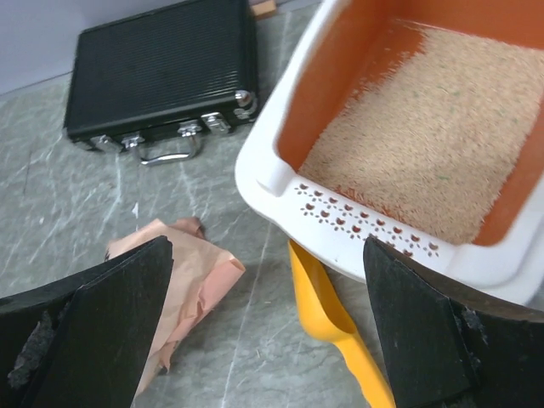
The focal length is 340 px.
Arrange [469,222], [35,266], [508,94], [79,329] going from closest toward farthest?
[79,329] < [469,222] < [508,94] < [35,266]

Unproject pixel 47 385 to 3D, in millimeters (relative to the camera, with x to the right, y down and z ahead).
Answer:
(-50, 40, 71)

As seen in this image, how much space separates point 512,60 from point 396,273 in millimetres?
445

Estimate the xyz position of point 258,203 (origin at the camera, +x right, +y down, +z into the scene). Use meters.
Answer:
(-0.019, 0.001, 0.329)

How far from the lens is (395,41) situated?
465 millimetres

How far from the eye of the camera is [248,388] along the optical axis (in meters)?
0.39

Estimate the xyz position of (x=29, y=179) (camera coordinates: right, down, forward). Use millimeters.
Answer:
(-431, -39, 572)

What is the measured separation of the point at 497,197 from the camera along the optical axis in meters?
0.36

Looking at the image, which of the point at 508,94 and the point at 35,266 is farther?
the point at 35,266

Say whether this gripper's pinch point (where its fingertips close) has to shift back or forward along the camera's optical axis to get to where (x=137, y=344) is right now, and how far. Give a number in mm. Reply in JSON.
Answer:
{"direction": "back", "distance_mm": 36}

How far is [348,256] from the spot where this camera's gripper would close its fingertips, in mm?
160

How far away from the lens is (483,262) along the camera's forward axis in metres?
0.25

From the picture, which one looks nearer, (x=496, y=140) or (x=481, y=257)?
(x=481, y=257)

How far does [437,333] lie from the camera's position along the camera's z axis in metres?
0.08

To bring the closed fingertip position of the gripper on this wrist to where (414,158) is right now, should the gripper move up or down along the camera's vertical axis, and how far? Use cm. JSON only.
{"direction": "up", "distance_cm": 7.1}

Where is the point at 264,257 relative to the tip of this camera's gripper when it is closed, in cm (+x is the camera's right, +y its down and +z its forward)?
(-1.2, 5.2, 27.8)

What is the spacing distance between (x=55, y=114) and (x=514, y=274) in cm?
71.6

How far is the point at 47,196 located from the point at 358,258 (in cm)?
52.7

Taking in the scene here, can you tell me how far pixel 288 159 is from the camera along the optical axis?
0.38 metres

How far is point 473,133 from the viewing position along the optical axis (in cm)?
39.3

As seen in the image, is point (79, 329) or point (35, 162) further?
point (35, 162)

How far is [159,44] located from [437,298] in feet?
1.76

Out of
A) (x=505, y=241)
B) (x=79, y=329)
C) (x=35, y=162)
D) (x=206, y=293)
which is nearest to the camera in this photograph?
(x=79, y=329)

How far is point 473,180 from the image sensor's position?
377 millimetres

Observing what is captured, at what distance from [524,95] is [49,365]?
19.62 inches

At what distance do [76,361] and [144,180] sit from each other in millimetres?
463

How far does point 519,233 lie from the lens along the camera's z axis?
25.1cm
